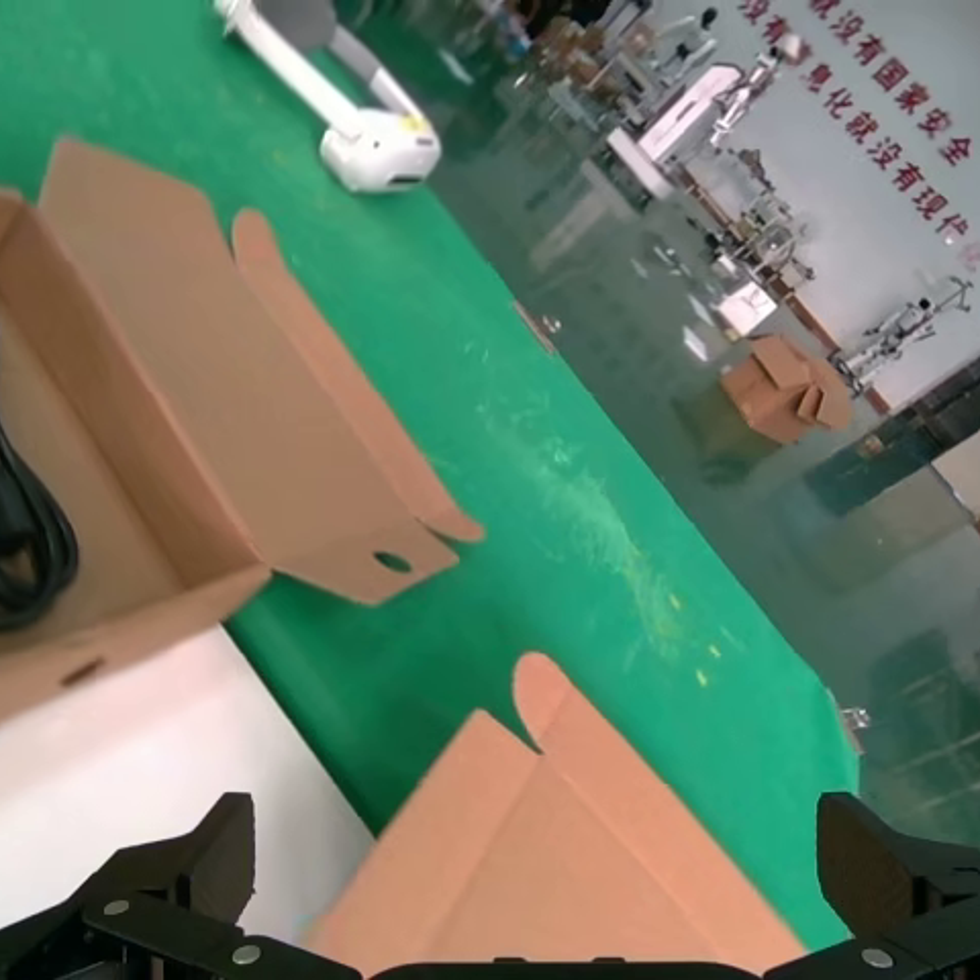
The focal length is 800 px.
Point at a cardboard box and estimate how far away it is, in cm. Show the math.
Pixel: (789, 393)
Edges: (749, 355), (821, 427)
Apparent span = sqrt((821 - 749)**2 + (427 - 355)**2) = 102 px
Real span ~ 49.0 cm
Distance = focal length * real span / apparent span = 800 * 49.0 / 102 = 384.3 cm
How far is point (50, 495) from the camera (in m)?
0.357
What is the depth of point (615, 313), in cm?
376.6
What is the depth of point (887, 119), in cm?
549.2
